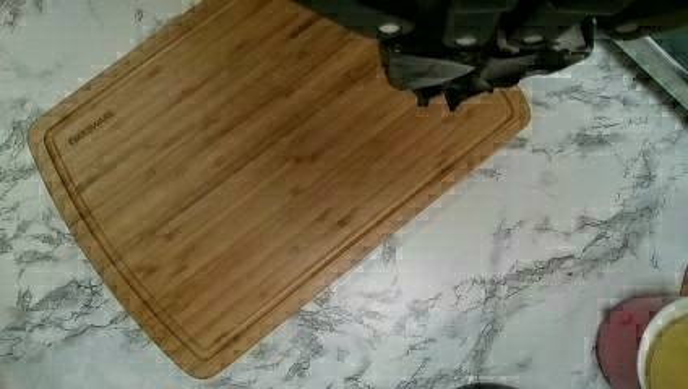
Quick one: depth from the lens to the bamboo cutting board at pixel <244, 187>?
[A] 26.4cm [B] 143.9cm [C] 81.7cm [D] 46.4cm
D

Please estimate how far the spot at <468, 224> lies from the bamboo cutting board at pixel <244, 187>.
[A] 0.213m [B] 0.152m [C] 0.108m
A

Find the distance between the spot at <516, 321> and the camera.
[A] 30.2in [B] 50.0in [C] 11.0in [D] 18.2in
D

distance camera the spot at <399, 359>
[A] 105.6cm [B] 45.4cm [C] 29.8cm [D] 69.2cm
B

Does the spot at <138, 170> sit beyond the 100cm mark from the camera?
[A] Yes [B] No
B

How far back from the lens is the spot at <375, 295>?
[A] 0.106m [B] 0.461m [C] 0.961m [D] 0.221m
B

